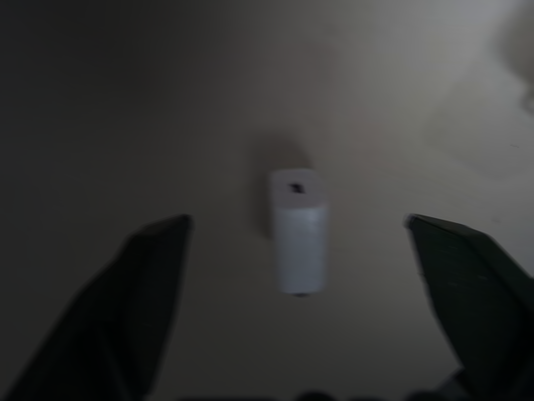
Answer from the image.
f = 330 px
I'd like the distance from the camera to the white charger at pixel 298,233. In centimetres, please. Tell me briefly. It's 12.9 cm away.
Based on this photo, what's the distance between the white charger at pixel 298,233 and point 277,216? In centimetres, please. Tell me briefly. 1.1 cm or so.
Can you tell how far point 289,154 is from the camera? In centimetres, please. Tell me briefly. Roughly 15.0 cm.
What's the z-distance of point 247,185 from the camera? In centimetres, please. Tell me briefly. 15.6 cm, roughly.
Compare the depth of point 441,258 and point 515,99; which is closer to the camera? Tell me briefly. Point 441,258, it seems.
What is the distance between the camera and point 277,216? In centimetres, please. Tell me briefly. The camera is 12.8 cm from point 277,216.
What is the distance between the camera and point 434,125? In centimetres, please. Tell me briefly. Roughly 14.7 cm from the viewpoint.
